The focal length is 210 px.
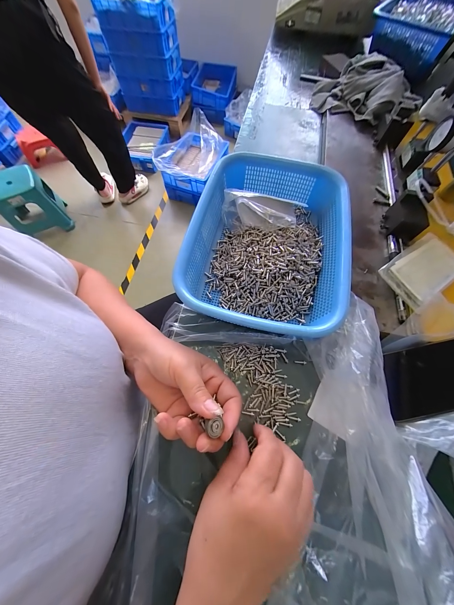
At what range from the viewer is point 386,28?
0.55 meters

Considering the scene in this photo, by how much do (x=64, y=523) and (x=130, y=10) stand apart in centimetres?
235.4

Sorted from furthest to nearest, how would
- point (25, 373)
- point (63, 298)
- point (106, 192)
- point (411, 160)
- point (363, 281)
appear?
point (106, 192) → point (411, 160) → point (363, 281) → point (63, 298) → point (25, 373)

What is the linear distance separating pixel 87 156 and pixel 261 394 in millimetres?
1622

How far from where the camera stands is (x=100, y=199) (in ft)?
4.75

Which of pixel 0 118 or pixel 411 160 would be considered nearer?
pixel 411 160

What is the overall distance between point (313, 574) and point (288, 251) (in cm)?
33.9

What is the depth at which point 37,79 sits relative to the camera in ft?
2.63

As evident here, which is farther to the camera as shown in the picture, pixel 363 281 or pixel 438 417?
pixel 363 281

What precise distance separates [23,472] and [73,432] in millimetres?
34

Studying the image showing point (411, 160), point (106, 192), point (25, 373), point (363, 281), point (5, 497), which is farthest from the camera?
point (106, 192)

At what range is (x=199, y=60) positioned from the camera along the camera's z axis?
1.65 meters

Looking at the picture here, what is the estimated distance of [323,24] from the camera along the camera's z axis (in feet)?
2.08

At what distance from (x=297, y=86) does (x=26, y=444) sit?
88.7 centimetres

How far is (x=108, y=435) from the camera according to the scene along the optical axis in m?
0.20

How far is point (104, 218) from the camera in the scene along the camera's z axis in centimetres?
143.4

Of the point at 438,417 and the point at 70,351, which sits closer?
the point at 70,351

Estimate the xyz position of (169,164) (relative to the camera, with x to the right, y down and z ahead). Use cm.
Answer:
(-36.5, -87.4, 133.4)

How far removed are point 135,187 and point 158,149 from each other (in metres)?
0.32

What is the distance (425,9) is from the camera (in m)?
0.59

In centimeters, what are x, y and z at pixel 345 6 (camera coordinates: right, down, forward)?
(33.5, -83.9, 60.0)

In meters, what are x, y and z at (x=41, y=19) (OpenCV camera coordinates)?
(-0.632, -0.965, 0.720)

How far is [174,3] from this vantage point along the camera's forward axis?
1247 mm
